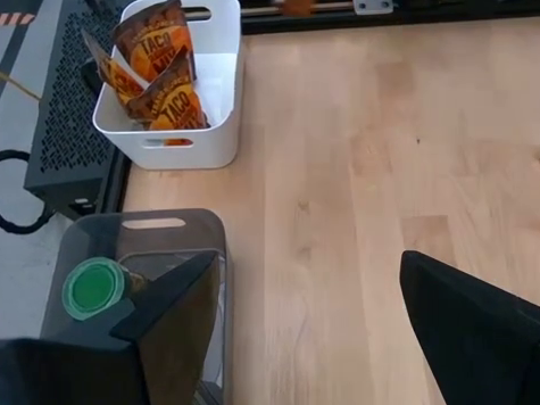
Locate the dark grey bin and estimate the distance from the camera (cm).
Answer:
(157, 231), 34.1 cm

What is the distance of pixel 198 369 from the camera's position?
0.282 feet

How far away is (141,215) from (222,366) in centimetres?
15.2

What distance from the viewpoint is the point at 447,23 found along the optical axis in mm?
492

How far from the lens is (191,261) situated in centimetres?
9.7

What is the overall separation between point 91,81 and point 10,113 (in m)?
1.45

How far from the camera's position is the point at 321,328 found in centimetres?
33.7

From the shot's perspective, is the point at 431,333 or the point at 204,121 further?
the point at 204,121

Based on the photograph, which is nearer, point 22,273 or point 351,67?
point 351,67

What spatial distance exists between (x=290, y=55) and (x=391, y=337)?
365 millimetres

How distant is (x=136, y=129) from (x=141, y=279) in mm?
185

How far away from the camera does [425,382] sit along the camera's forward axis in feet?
1.01

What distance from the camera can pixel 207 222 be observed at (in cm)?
32.2

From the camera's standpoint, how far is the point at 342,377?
0.32m

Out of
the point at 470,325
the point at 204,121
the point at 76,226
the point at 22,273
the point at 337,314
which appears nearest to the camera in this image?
the point at 470,325

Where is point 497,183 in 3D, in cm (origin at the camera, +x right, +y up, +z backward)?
(24.2, 2.0, -38.4)

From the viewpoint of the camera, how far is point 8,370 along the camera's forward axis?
3.5 cm

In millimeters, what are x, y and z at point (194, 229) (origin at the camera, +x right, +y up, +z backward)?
(-68, -25, -338)
